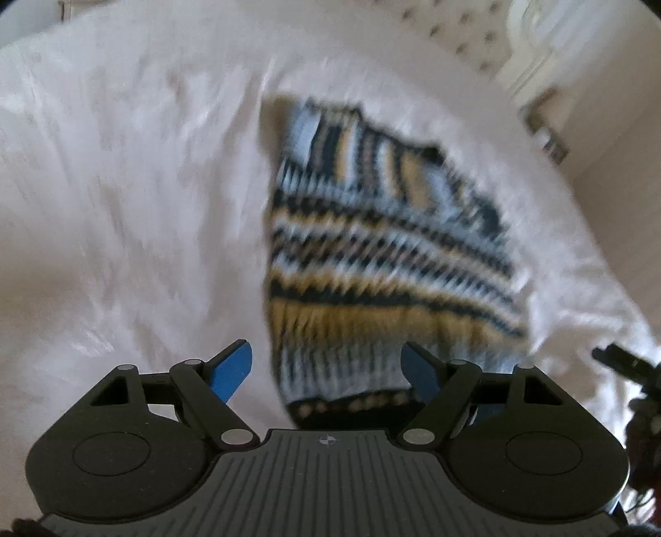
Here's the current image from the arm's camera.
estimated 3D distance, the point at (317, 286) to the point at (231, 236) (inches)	3
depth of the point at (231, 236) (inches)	10
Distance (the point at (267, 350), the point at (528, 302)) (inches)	17
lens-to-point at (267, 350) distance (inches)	9
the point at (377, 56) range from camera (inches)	27
